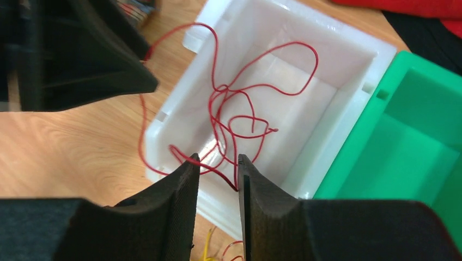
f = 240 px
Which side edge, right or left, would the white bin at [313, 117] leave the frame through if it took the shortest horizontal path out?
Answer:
right
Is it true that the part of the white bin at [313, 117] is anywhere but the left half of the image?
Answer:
yes
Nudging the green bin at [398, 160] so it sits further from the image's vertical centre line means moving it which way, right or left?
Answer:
right
